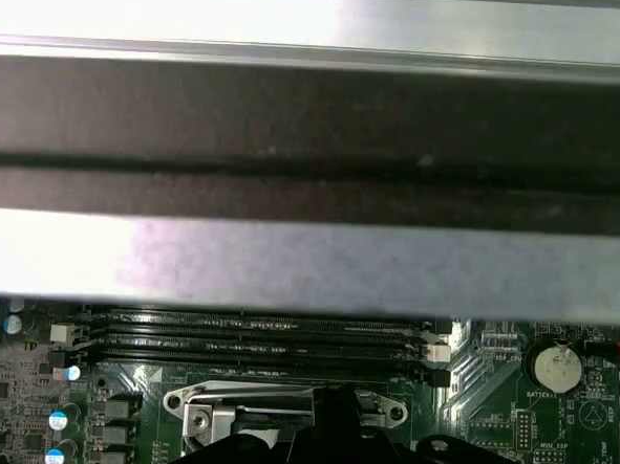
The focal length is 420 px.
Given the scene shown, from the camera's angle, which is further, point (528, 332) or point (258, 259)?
point (528, 332)

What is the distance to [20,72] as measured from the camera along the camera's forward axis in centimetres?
3.1

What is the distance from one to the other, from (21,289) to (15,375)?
7.36 inches

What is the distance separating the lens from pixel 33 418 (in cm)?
17.2

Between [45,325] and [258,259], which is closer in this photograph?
[258,259]

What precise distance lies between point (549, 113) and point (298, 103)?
0.060ft

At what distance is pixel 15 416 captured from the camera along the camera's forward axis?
17.2 cm

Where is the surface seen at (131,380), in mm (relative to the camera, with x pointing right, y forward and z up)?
(-76, 174, -63)

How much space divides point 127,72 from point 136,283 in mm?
16

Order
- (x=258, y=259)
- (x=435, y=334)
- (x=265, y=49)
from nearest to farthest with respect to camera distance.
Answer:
(x=258, y=259) → (x=435, y=334) → (x=265, y=49)

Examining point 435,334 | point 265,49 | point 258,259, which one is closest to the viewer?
point 258,259

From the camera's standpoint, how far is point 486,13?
21.7cm

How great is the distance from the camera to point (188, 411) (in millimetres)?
169

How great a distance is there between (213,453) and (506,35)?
0.232 metres

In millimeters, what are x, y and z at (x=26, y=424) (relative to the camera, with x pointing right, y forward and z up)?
(-120, 172, -82)

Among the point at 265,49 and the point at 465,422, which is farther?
the point at 265,49

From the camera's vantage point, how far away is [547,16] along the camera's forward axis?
0.218m

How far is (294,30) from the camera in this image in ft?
0.704

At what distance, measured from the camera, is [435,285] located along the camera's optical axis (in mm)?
30

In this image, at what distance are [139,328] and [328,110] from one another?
17.0 cm

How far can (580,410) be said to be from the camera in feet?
0.575

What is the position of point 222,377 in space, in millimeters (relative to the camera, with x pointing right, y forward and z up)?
(-37, 174, -62)

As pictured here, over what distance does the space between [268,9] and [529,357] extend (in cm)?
20.8
